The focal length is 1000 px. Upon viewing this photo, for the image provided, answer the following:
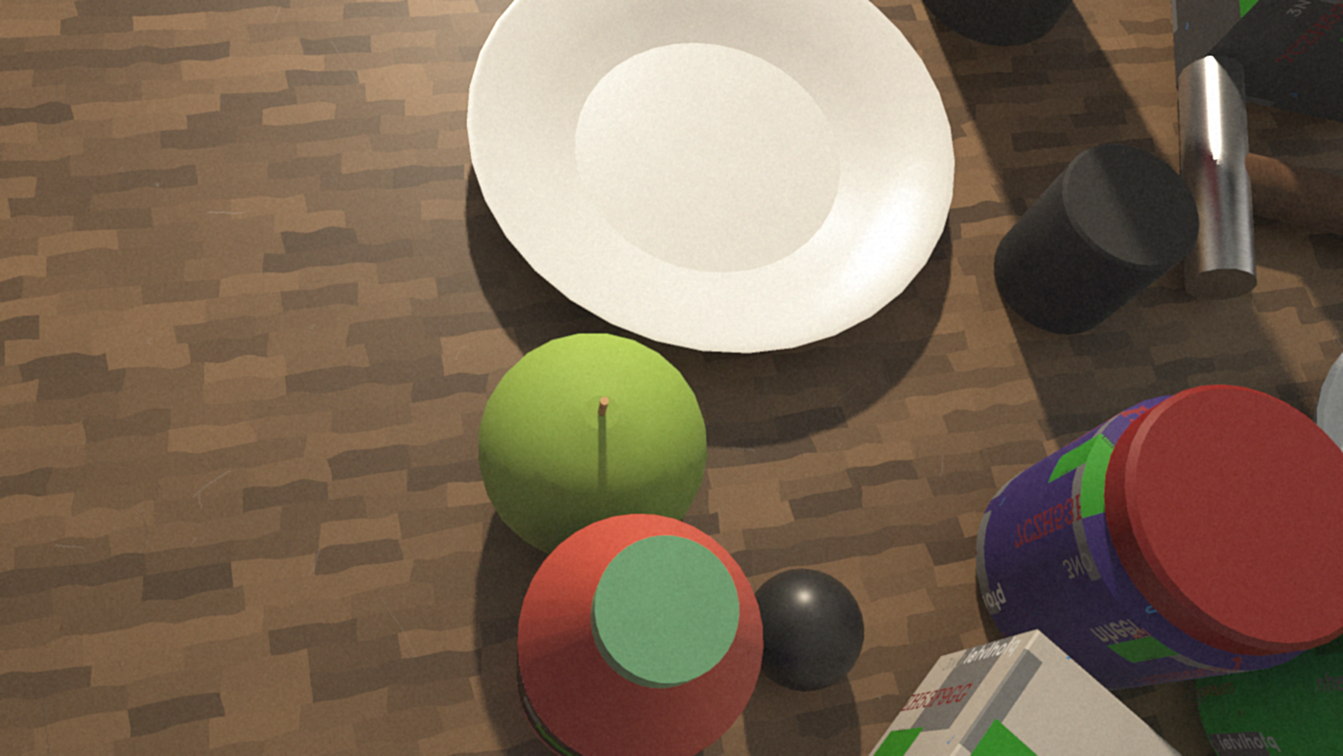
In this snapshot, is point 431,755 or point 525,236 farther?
point 525,236

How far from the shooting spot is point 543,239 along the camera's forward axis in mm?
376

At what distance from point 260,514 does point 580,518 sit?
121 millimetres

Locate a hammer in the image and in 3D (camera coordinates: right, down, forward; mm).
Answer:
[1238, 182], at (240, -82, 425)

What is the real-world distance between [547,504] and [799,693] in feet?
0.386

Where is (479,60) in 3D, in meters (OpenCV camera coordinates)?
(-0.076, -0.125, 0.396)

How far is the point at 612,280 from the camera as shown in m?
0.379

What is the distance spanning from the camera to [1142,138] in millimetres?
460

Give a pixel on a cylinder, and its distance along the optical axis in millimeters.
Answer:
(1095, 239), 362 millimeters

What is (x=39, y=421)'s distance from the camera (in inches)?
13.53

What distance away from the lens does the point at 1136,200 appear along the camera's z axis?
0.371 meters

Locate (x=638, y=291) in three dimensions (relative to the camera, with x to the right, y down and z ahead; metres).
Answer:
(-0.013, -0.033, 0.380)

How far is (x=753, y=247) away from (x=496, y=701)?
198mm

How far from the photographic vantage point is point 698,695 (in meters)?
0.225

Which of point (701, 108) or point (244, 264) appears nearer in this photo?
point (244, 264)

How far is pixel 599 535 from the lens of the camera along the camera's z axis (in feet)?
0.809

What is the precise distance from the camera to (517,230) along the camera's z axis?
0.372 metres

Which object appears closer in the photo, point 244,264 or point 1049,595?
point 1049,595

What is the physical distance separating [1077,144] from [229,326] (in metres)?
0.366
